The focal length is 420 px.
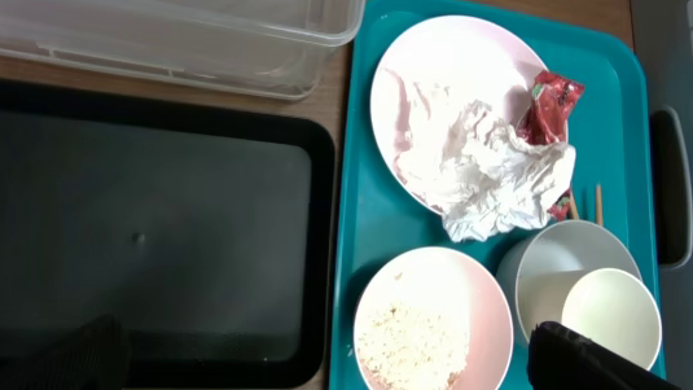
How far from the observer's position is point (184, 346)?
295 mm

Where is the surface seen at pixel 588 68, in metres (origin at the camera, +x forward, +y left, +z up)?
(0.430, -0.245, 0.128)

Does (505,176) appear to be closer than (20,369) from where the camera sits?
No

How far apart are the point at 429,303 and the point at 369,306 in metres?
0.05

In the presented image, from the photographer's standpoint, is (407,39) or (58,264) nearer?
(58,264)

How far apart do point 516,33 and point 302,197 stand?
268mm

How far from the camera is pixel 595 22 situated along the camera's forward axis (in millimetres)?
447

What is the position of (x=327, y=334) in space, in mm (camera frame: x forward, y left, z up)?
(313, 15, -104)

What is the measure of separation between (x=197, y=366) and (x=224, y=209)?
0.11 meters

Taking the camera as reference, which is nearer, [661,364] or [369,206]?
[369,206]

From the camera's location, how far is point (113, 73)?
311mm

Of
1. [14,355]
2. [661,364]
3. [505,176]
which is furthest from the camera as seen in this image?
[661,364]

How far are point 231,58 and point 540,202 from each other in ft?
0.84

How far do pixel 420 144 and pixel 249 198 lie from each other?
0.492 feet

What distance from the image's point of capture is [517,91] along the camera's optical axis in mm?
394

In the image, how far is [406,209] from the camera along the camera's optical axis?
0.35m

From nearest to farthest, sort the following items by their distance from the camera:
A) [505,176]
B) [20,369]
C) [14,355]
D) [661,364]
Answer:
1. [20,369]
2. [14,355]
3. [505,176]
4. [661,364]

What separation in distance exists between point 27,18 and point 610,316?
468 mm

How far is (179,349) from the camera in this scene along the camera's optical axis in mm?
294

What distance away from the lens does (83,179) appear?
11.57 inches

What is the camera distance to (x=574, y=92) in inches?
14.78

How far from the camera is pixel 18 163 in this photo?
0.28 meters

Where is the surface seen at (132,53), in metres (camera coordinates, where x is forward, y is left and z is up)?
(0.298, 0.156, 0.103)
